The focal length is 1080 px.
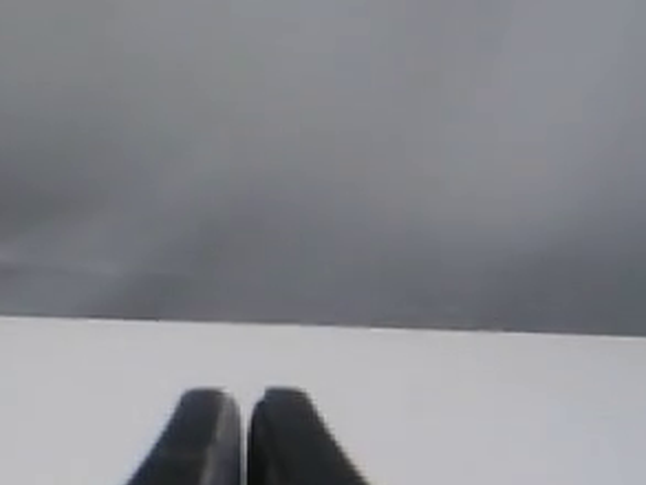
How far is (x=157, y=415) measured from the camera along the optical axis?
57.1 centimetres

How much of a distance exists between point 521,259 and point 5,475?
37.3 centimetres

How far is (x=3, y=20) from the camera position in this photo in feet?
2.373

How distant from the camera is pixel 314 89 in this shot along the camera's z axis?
712 mm

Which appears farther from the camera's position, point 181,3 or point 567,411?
point 181,3

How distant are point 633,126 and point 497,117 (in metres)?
0.082

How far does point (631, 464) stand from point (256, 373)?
0.201 metres

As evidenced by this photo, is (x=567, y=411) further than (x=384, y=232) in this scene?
No

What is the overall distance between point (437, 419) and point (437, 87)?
233mm

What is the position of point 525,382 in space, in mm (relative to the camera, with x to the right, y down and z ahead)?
(108, 75, 596)

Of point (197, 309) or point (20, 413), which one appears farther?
point (197, 309)

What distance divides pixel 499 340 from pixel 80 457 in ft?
0.821

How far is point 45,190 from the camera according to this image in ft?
2.547

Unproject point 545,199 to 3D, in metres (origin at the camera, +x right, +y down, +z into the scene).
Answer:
(0.143, -0.028, 0.720)

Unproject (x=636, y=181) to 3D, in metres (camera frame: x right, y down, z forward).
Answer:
(0.196, -0.038, 0.707)

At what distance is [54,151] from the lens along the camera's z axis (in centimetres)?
76.1

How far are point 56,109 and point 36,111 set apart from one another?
0.60 inches

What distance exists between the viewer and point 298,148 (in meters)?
0.732

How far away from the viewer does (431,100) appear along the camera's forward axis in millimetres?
703

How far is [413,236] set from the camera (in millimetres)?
746

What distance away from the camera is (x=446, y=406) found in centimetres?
57.4
